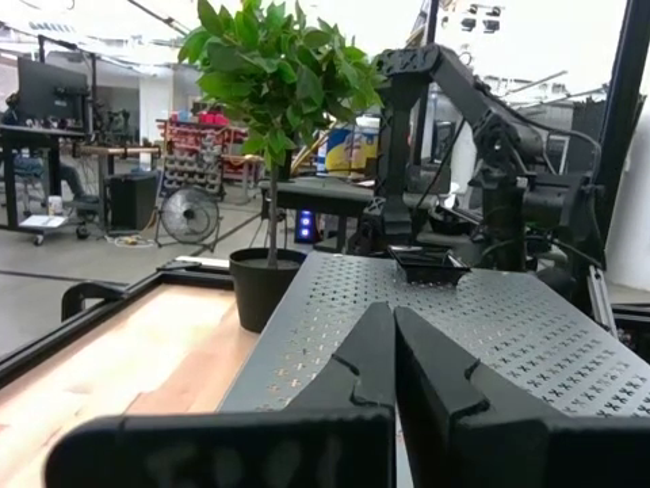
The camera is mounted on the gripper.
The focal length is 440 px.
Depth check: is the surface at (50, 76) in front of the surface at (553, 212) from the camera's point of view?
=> No.
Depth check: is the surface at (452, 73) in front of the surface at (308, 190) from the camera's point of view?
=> Yes.
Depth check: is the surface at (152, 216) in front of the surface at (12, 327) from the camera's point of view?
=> No.
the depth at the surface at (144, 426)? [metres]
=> Approx. 0.04 meters.
